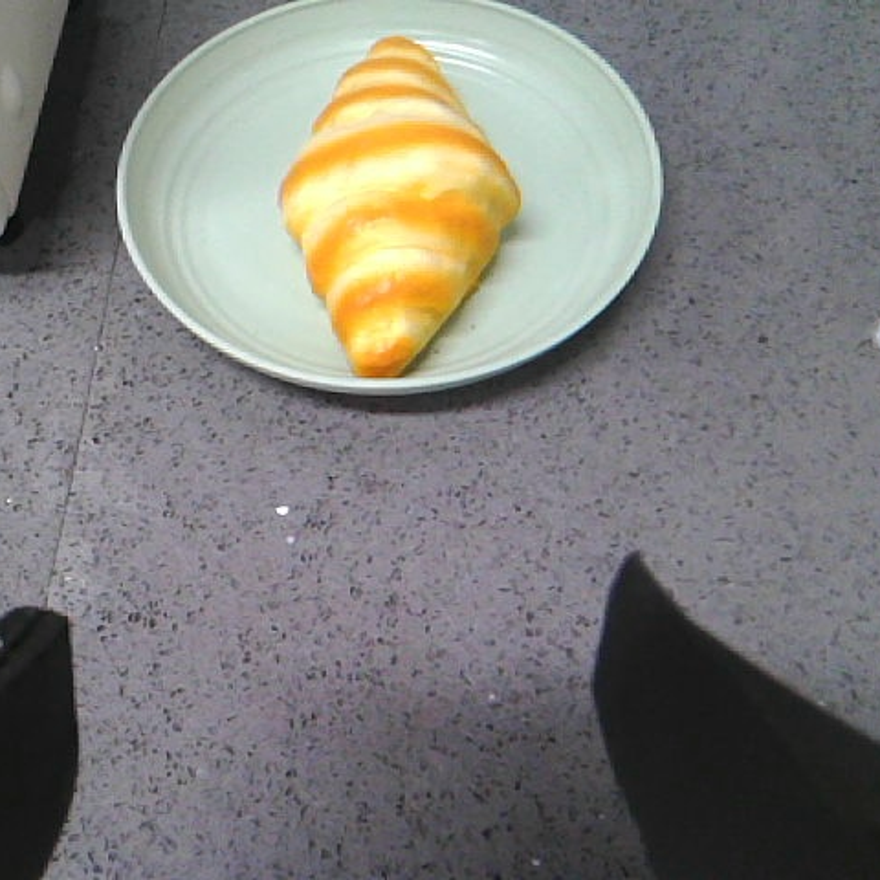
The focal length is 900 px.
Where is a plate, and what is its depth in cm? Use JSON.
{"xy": [217, 136], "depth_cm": 37.1}
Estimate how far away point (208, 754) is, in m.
0.26
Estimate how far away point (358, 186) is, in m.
0.30
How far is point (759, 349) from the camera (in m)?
0.31
